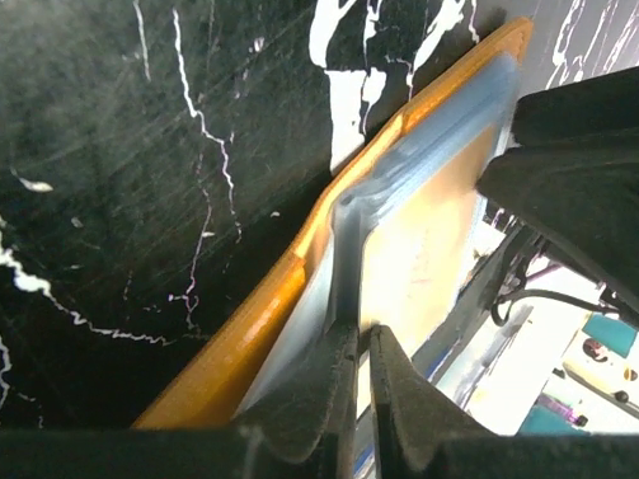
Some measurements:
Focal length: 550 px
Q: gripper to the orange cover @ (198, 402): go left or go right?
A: left
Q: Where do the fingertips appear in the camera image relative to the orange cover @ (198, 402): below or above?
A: above
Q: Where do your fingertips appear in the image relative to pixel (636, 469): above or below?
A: above
